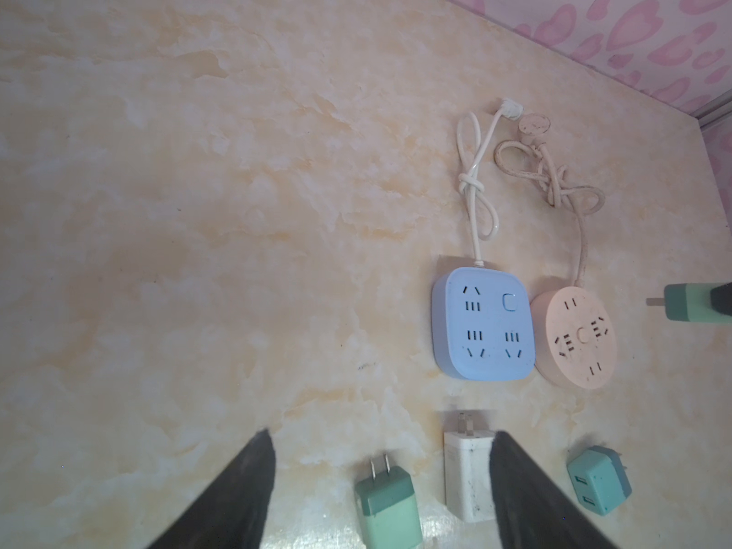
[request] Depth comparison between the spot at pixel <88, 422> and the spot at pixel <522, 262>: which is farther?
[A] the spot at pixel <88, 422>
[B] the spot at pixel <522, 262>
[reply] B
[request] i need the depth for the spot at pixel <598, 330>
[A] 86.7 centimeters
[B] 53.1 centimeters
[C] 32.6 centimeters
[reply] C
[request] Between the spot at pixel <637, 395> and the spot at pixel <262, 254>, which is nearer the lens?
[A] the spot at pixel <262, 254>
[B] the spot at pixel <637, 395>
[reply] A
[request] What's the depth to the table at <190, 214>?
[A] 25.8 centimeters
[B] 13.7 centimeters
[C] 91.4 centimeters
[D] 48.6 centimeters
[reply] A
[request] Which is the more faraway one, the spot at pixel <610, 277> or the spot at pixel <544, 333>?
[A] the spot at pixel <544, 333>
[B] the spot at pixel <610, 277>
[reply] B
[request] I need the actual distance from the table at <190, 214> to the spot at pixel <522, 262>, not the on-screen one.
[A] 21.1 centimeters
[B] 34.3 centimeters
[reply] B
